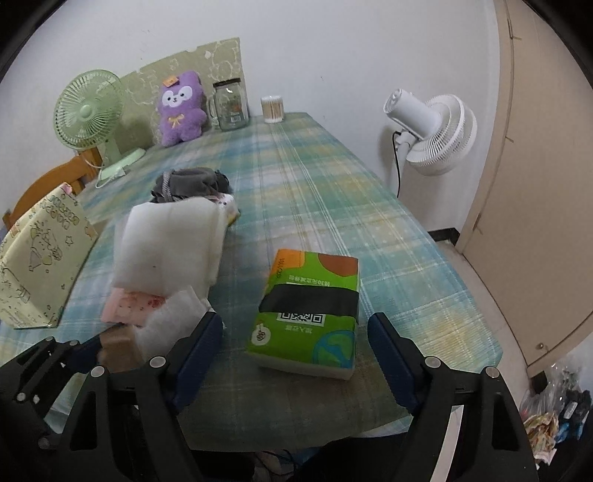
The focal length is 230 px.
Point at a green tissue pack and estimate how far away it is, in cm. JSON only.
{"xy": [303, 332], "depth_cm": 10.3}
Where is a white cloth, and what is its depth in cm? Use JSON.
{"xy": [169, 248], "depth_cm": 13.6}
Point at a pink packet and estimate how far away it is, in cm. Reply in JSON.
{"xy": [124, 307], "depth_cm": 13.6}
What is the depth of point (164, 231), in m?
0.138
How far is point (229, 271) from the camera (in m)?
0.171
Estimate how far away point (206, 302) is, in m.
0.131
